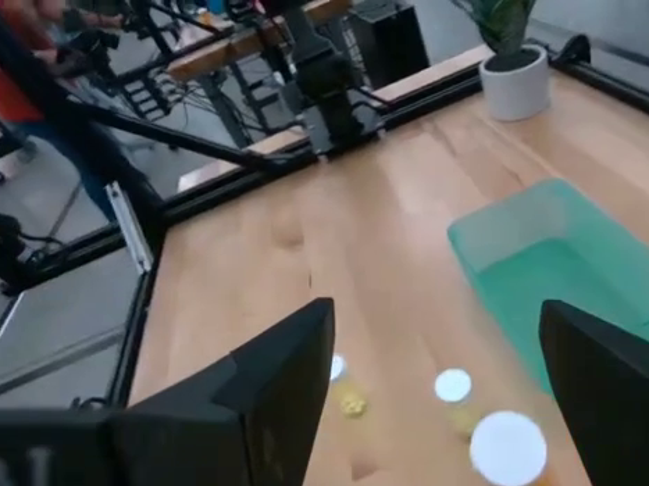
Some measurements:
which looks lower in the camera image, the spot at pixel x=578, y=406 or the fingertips The spot at pixel x=578, y=406 is lower in the camera image.
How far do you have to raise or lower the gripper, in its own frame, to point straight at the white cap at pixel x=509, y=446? Move the gripper 144 mm down.
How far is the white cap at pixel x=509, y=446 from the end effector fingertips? 191 mm, roughly.
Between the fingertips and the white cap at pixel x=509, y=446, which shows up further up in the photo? The fingertips are further up in the photo.
